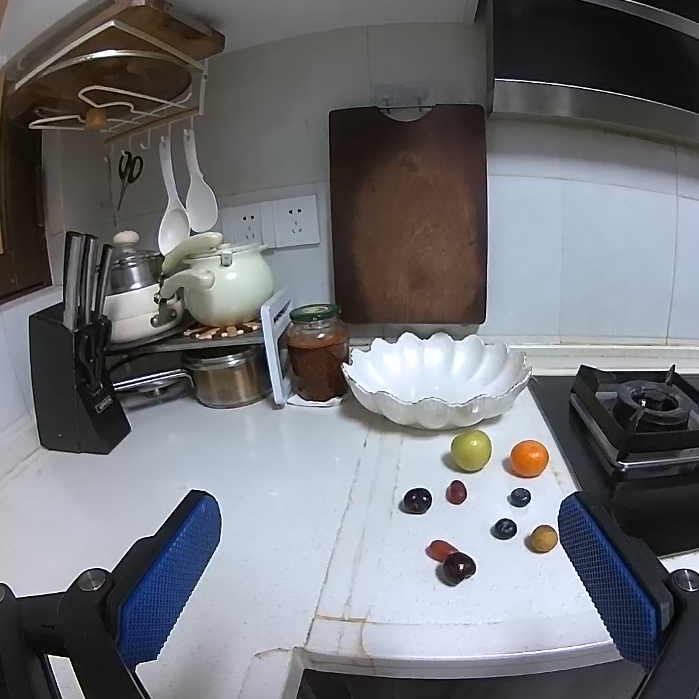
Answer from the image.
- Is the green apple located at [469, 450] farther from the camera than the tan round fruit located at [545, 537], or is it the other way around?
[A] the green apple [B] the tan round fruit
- A
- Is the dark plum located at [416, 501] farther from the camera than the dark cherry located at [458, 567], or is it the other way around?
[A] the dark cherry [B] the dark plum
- B
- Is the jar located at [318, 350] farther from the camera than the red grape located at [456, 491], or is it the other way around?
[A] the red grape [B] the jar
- B
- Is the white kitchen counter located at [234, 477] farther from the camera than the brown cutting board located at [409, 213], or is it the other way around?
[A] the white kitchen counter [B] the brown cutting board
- B
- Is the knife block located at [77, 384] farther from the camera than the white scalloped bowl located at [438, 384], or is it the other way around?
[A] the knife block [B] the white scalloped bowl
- B
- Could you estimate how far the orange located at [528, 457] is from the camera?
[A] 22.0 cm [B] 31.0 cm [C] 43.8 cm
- C
